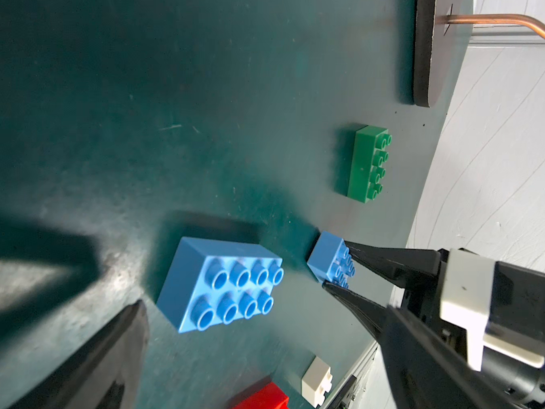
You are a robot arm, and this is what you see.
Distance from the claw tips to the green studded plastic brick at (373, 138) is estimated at 7in.
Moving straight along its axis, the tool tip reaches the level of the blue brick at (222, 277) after 1in.
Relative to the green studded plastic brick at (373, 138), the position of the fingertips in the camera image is lower.
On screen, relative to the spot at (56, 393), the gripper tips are higher.
